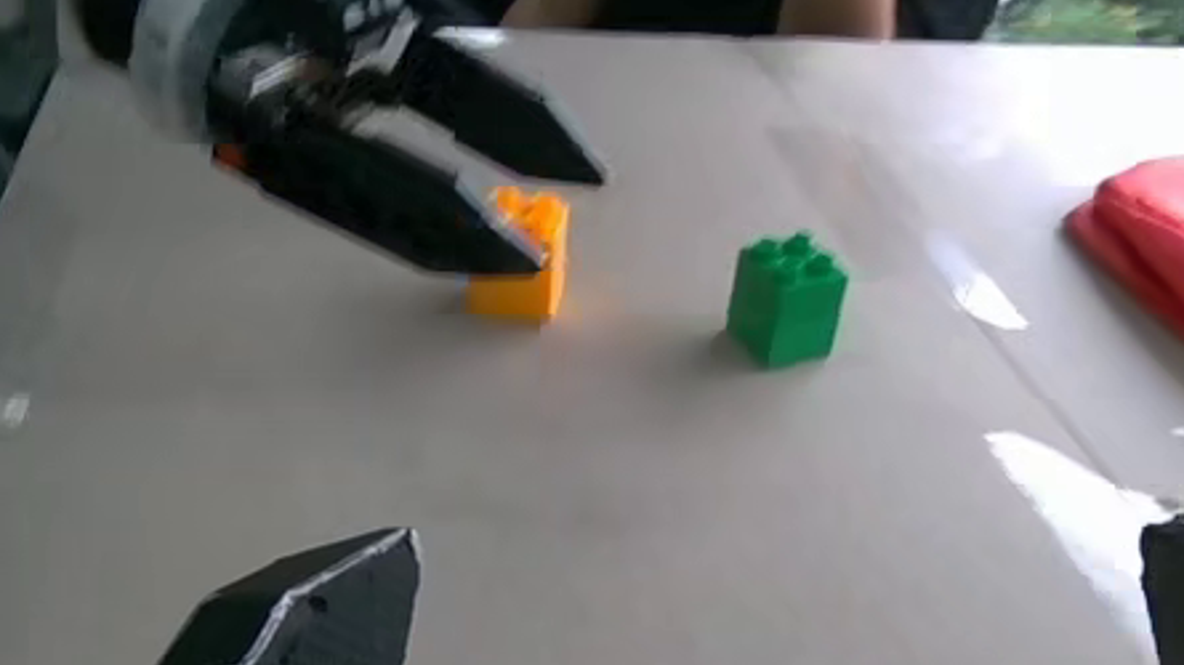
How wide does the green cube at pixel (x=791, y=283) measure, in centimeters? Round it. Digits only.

4

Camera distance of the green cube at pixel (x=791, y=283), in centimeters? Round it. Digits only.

38

